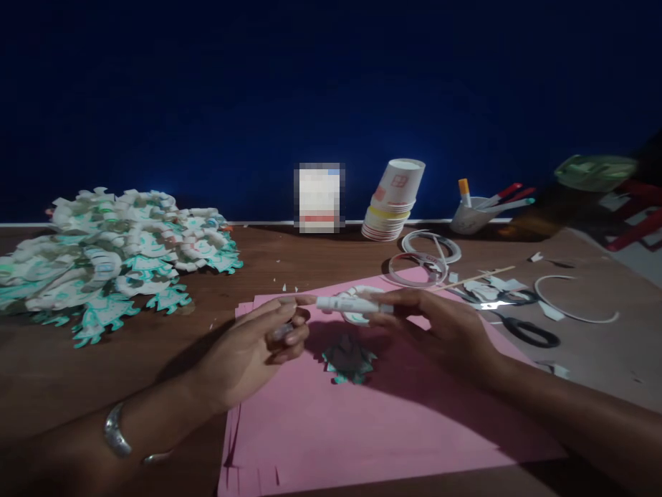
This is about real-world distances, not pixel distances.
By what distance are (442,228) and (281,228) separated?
0.34 meters

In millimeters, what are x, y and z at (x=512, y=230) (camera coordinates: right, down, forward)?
(353, -48, 488)

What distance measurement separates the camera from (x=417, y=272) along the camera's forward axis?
38.8cm

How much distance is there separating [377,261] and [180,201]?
1.60m

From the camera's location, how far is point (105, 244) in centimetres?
30.2

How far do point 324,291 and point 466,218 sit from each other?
32.0 cm

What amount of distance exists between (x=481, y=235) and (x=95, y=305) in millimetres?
654

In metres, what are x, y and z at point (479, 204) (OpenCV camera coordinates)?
(0.266, -0.105, 0.443)

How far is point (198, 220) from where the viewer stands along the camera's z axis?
381 millimetres

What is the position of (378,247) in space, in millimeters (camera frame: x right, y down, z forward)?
(86, -3, 436)

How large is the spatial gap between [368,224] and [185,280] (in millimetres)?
334

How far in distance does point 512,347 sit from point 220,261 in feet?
1.39

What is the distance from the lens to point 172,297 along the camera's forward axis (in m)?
0.31

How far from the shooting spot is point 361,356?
268 mm

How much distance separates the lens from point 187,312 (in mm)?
293

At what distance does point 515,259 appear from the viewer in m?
0.43

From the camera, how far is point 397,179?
1.120 ft

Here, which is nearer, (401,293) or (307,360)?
(401,293)

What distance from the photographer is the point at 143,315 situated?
0.929 feet
